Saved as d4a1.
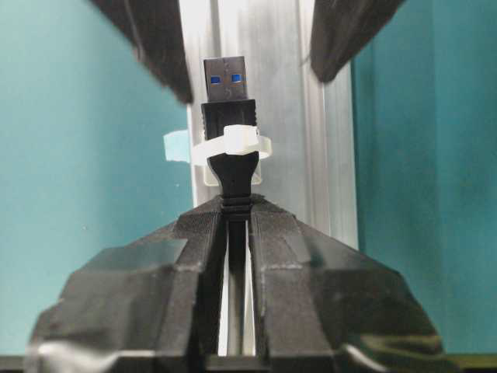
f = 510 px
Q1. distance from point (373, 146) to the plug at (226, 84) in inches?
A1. The 3D distance between point (373, 146) and the plug at (226, 84) comes to 3.6in.

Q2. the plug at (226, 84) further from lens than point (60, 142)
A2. No

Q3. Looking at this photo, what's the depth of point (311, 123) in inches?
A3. Point (311, 123) appears at a camera distance of 7.5in.

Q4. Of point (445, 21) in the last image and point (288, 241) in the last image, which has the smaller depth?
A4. From the camera's viewpoint, the closer of point (445, 21) in the last image and point (288, 241) in the last image is point (288, 241) in the last image.

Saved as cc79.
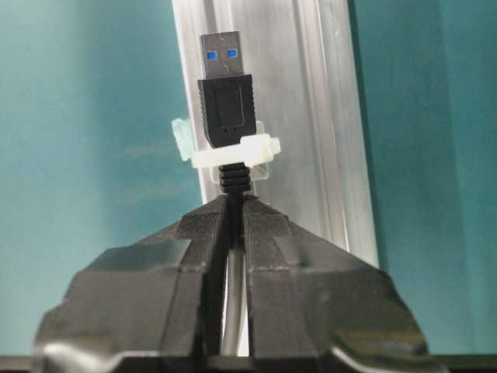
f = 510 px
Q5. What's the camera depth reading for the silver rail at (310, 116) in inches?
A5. From the viewpoint of this photo, the silver rail at (310, 116) is 7.2in away.

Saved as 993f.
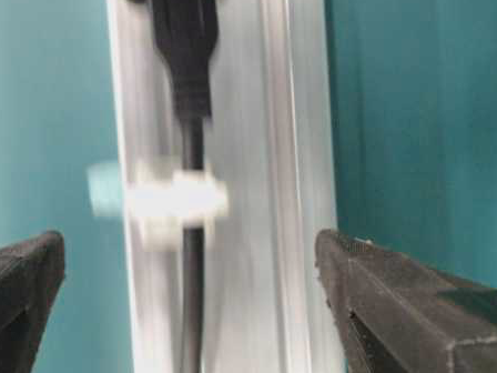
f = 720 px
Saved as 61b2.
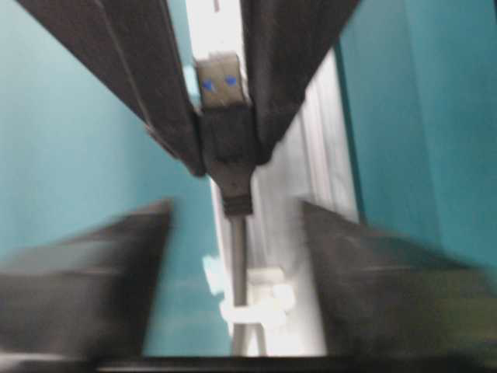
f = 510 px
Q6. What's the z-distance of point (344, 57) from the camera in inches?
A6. Seen from the camera, point (344, 57) lies at a depth of 9.6in.

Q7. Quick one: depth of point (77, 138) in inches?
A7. As far as I can tell, point (77, 138) is 9.7in from the camera.

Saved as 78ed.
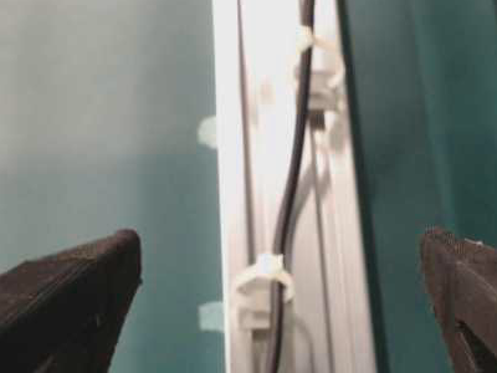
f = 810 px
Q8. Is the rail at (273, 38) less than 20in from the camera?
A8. Yes

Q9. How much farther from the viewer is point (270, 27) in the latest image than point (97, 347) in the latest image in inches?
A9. From the camera, point (270, 27) in the latest image is more distant than point (97, 347) in the latest image by 10.8in.

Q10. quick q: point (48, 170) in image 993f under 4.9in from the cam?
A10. No

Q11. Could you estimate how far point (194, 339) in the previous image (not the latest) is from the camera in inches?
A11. Point (194, 339) in the previous image (not the latest) has a depth from the camera of 9.4in.

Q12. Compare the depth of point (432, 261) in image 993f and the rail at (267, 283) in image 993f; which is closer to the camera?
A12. Comparing point (432, 261) in image 993f and the rail at (267, 283) in image 993f, the smaller distance from the camera belongs to the rail at (267, 283) in image 993f.

